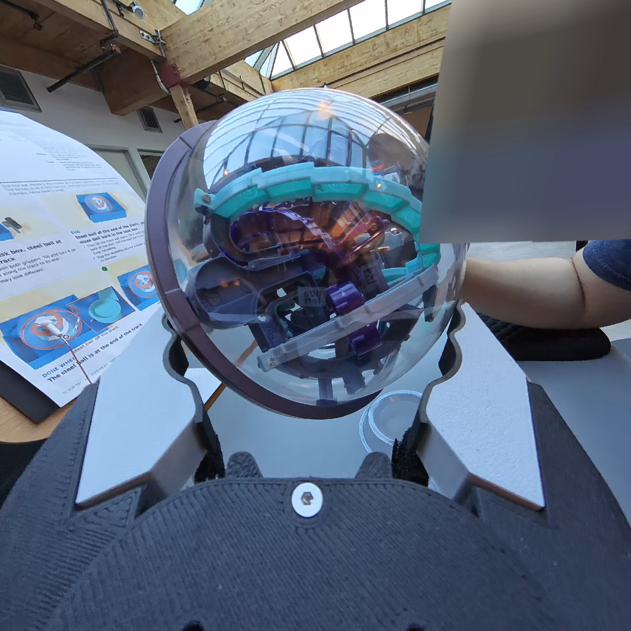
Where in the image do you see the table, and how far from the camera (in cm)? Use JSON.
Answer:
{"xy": [290, 444], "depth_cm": 33.9}

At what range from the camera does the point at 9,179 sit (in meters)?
0.313

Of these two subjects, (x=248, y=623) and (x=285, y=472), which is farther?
(x=285, y=472)

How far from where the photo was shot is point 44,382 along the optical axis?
0.873 feet

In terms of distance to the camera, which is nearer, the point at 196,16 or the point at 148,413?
the point at 148,413

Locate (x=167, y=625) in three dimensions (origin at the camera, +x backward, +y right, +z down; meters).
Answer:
(-0.037, -0.021, 0.044)

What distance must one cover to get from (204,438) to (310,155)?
0.342 feet

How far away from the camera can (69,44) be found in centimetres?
342.0

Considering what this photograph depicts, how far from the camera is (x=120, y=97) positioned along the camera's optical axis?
13.608 feet

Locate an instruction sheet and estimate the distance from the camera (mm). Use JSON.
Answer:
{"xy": [68, 239], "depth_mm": 337}

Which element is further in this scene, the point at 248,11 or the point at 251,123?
the point at 248,11

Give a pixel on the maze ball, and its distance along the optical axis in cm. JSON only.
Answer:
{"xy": [304, 252], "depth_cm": 10.4}

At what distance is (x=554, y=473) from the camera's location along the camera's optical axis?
57mm

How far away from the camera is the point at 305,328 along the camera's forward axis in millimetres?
104

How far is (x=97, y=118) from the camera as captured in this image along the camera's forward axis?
405.5 cm

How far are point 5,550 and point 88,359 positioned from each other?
328mm

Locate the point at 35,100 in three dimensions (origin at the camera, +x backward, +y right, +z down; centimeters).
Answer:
(-334.3, -353.3, -271.2)

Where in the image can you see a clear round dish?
[392,420]

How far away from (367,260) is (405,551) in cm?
8.8

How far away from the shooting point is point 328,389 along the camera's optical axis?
0.112m

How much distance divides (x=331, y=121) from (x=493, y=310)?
0.349m
